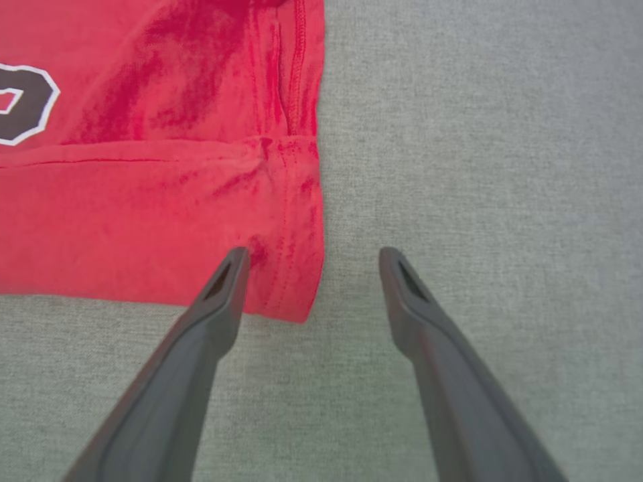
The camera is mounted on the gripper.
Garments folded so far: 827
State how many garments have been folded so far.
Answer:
827 garments have been folded so far.
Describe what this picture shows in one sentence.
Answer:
A red piece of fabric with a black-and-white marking lies on a plain grey surface, with two dark gripper fingers reaching in from the bottom of the view.
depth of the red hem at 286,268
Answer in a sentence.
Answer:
Looking through the camera, the red hem at 286,268 is about 14.1 centimetres away.
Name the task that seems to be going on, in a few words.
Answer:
Handling or folding a garment
